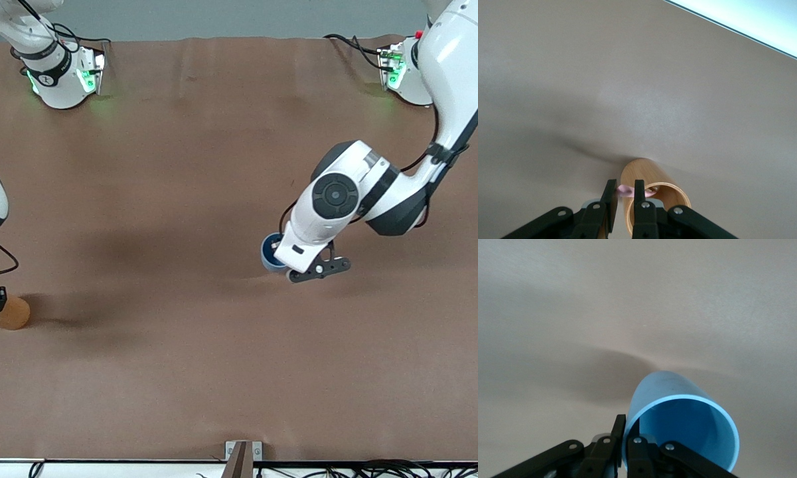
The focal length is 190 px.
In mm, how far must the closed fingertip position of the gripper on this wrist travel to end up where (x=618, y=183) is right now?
187

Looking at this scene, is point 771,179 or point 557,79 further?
point 771,179

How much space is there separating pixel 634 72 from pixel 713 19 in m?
0.178

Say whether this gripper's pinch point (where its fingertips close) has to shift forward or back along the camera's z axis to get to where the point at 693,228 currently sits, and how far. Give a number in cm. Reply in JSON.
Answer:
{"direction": "back", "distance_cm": 7.0}

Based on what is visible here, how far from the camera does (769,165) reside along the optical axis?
0.380 meters

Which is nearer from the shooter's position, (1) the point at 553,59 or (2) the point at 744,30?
(1) the point at 553,59

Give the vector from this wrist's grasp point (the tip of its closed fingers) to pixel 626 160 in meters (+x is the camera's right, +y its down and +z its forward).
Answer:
(-0.010, 0.012, 0.179)

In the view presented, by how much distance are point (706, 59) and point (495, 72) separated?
1.177ft

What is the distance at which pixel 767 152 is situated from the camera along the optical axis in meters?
0.378

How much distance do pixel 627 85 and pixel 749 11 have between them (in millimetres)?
272

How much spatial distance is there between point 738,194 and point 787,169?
11.5 centimetres

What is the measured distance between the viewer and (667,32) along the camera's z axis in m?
0.339

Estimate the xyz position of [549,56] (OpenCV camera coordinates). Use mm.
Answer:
(-147, -105, 316)

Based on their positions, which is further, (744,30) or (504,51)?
(744,30)

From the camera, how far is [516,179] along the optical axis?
1.047ft

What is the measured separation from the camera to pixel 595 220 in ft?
0.332

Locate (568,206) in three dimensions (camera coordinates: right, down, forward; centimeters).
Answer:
(-12.3, 15.1, 33.3)

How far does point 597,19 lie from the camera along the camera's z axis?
12.72 inches

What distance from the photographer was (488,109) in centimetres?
30.8

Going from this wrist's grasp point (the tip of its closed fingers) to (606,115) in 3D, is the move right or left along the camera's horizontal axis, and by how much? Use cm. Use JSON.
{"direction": "left", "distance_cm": 4.4}

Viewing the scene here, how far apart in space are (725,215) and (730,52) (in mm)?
313

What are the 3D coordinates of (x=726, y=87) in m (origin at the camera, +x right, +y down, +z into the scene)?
(0.164, -0.062, 0.359)

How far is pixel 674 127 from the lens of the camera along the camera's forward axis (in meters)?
0.350

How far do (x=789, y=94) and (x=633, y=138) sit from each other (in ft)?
1.051

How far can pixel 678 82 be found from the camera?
347mm
